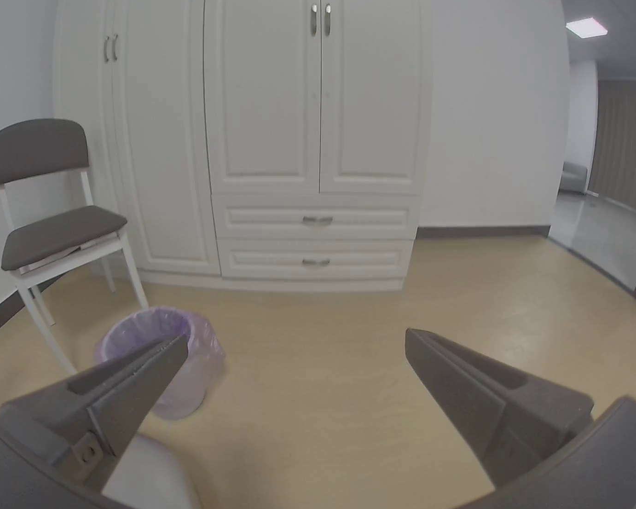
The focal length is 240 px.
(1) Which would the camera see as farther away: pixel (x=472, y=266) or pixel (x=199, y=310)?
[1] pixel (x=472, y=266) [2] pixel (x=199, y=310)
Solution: 1
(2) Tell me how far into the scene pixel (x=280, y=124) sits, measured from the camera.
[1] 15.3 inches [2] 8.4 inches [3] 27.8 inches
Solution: 3
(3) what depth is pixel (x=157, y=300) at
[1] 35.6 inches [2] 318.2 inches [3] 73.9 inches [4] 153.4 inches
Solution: 1
